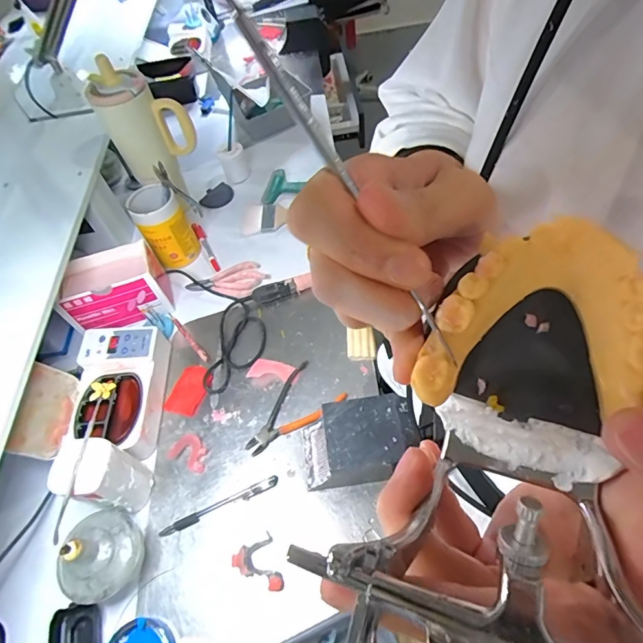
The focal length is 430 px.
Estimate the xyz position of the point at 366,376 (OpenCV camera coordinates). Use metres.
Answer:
(0.067, 0.081, 0.638)

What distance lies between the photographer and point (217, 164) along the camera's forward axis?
0.94 metres

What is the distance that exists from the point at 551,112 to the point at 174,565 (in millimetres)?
587

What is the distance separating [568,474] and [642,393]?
0.04 metres

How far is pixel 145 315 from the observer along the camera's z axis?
0.71 meters

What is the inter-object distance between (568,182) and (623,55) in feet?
0.17

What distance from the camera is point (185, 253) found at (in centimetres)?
77.5

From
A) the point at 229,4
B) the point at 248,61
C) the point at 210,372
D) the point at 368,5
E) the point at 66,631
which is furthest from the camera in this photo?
the point at 368,5

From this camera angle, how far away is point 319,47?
49.30 inches

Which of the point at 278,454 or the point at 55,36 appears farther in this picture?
the point at 55,36

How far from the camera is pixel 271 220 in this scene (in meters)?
0.82

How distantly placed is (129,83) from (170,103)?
0.07m

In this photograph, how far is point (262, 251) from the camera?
0.81 meters

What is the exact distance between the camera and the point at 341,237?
0.13 meters

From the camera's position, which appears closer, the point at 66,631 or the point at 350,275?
the point at 350,275

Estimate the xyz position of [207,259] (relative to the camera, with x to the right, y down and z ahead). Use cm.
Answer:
(-22.0, -12.0, 81.8)

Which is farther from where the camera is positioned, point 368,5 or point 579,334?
point 368,5

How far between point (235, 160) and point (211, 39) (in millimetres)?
682

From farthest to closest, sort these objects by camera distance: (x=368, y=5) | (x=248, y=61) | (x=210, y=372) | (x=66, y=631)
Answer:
(x=368, y=5) > (x=248, y=61) > (x=210, y=372) > (x=66, y=631)

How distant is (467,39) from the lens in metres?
0.28

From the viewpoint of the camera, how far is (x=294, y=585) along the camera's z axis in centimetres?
49.3

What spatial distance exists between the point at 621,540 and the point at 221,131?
3.676 feet

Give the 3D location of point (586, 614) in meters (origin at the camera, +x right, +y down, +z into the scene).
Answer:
(0.070, 0.077, 0.114)
